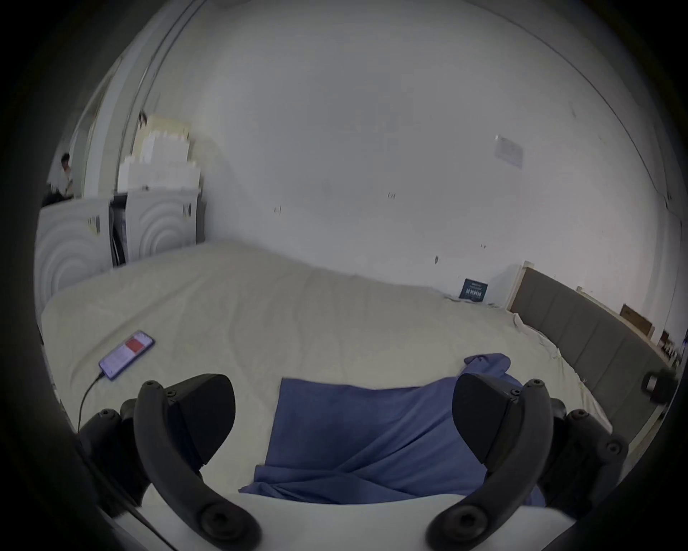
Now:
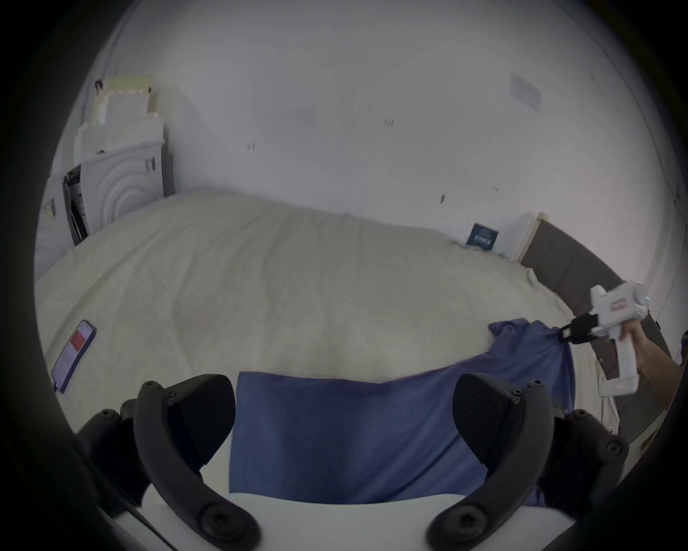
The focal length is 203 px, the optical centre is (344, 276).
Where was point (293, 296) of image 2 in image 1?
[317, 335]
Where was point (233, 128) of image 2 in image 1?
[262, 192]
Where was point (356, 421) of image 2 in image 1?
[359, 411]
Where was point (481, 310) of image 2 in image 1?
[461, 348]
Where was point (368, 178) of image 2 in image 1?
[374, 244]
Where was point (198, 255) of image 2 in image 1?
[242, 299]
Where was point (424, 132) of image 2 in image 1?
[419, 204]
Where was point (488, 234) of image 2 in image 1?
[479, 287]
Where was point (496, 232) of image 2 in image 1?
[485, 285]
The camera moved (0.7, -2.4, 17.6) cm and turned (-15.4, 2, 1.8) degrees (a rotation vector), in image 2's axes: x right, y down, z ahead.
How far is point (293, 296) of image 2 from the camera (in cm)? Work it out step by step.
Same point in image 1: (317, 335)
Lens distortion: small
Without the rotation = (317, 335) rotated by (15.4, -2, -1.8) degrees = (312, 280)
Shift in x = 312 − 293 = 19 px
Pixels from centre = 312 − 344 = -32 px
Depth = (focal length × move right − pixels from centre × move ahead) / shift = (203 × 0.7 − (-32) × 17.6) / 19 = (142.1 − (-563.2)) / 19 = 705.3 / 19 = 37.1 cm
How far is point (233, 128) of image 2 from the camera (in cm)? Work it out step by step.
Same point in image 1: (262, 192)
Lens distortion: too large to triangulate
Depth by eye ≈ 75.9 cm
